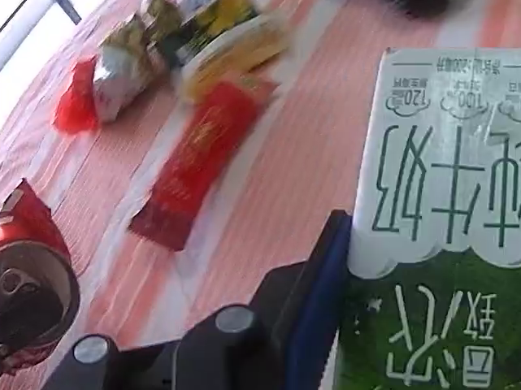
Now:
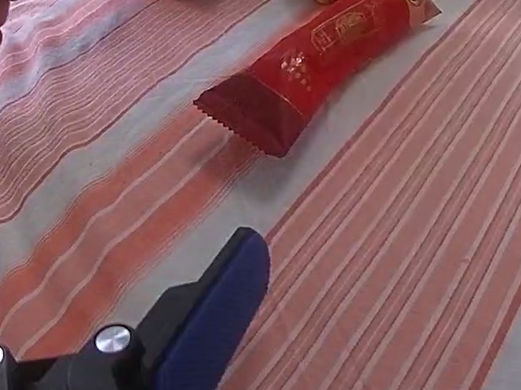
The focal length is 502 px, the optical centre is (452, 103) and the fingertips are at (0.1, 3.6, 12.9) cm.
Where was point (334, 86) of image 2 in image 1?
[213, 179]
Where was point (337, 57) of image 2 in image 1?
[204, 161]
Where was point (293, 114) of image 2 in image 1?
[184, 218]
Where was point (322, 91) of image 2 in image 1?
[202, 189]
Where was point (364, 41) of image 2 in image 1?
[221, 138]
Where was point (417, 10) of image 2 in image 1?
[259, 92]
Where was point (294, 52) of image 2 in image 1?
[172, 173]
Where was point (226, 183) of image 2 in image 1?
[167, 272]
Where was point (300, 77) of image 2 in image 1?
[178, 192]
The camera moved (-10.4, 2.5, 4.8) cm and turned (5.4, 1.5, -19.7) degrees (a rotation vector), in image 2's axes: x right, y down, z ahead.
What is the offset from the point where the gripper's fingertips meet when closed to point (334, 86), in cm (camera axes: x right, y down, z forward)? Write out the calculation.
Same point in image 1: (213, 179)
Lens distortion: too large to triangulate
Depth by eye ~ 20.0 cm
Right of the camera = (x - centre x) * depth / focal length = (334 - 452) * 20.0 / 502 = -4.7 cm
Down from the camera = (y - centre y) * depth / focal length = (86 - 103) * 20.0 / 502 = -0.7 cm
Offset = (right, down, depth) - fingertips = (-4.7, -0.7, 20.0) - (0.1, 3.6, 12.9) = (-4.8, -4.3, 7.1) cm
Would closing now pinch that exact spot? no
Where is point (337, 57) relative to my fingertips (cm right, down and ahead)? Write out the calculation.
Same point in image 1: (204, 161)
Lens distortion: too large to triangulate
Depth by eye ~ 19.8 cm
Right of the camera = (x - centre x) * depth / focal length = (337 - 452) * 19.8 / 502 = -4.5 cm
Down from the camera = (y - centre y) * depth / focal length = (57 - 103) * 19.8 / 502 = -1.8 cm
Offset = (right, down, depth) - fingertips = (-4.5, -1.8, 19.8) - (0.1, 3.6, 12.9) = (-4.6, -5.4, 6.9) cm
Would closing now pinch that exact spot? no
